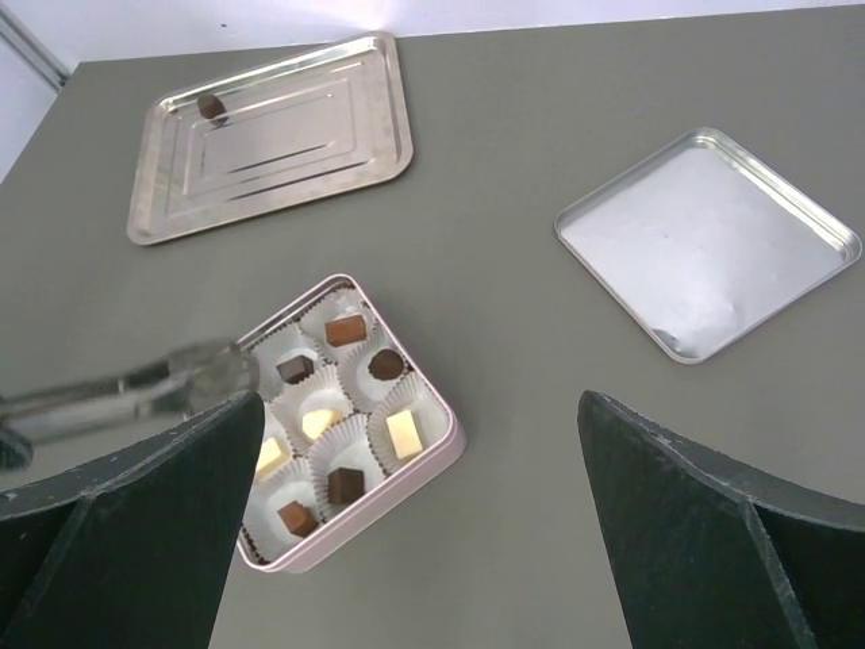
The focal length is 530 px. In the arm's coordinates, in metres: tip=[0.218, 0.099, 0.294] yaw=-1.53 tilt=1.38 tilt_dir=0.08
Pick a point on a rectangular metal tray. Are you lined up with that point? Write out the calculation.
Rectangular metal tray: at (700, 239)
Spot straight below the gripper: (506, 535)
Error right in the image ≈ 0.189 m
Error up in the image ≈ 0.237 m
Image right, in the arm's axes = (cos(yaw), sin(yaw)) = (cos(-1.53), sin(-1.53)) = (0.041, -0.999)
Image up, in the arm's axes = (-sin(yaw), cos(yaw)) = (0.999, 0.041)
Move = error right · image right + error up · image up = 0.189 · (0.041, -0.999) + 0.237 · (0.999, 0.041) = (0.245, -0.179) m
Target = tip + move = (0.218, 0.099) + (0.245, -0.179) = (0.463, -0.080) m
Distance to move = √(0.245² + (-0.179)²) = 0.303 m
Lined up (within 0.02 m)? 0.303 ≥ 0.02, so no
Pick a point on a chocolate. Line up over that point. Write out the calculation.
Chocolate: at (346, 487)
Spot straight below the gripper: (506, 535)
Error right in the image ≈ -0.120 m
Error up in the image ≈ 0.036 m
Image right, in the arm's axes = (cos(yaw), sin(yaw)) = (cos(-1.53), sin(-1.53)) = (0.041, -0.999)
Image up, in the arm's axes = (-sin(yaw), cos(yaw)) = (0.999, 0.041)
Move = error right · image right + error up · image up = -0.120 · (0.041, -0.999) + 0.036 · (0.999, 0.041) = (0.031, 0.121) m
Target = tip + move = (0.218, 0.099) + (0.031, 0.121) = (0.249, 0.220) m
Distance to move = √(0.031² + 0.121²) = 0.125 m
Lined up already (within 0.02 m)? 0.125 ≥ 0.02, so no
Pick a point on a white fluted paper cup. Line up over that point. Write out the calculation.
White fluted paper cup: at (343, 446)
Spot straight below the gripper: (506, 535)
Error right in the image ≈ -0.126 m
Error up in the image ≈ 0.069 m
Image right, in the arm's axes = (cos(yaw), sin(yaw)) = (cos(-1.53), sin(-1.53)) = (0.041, -0.999)
Image up, in the arm's axes = (-sin(yaw), cos(yaw)) = (0.999, 0.041)
Move = error right · image right + error up · image up = -0.126 · (0.041, -0.999) + 0.069 · (0.999, 0.041) = (0.064, 0.129) m
Target = tip + move = (0.218, 0.099) + (0.064, 0.129) = (0.282, 0.228) m
Distance to move = √(0.064² + 0.129²) = 0.144 m
Lined up already (within 0.02 m)? 0.144 ≥ 0.02, so no
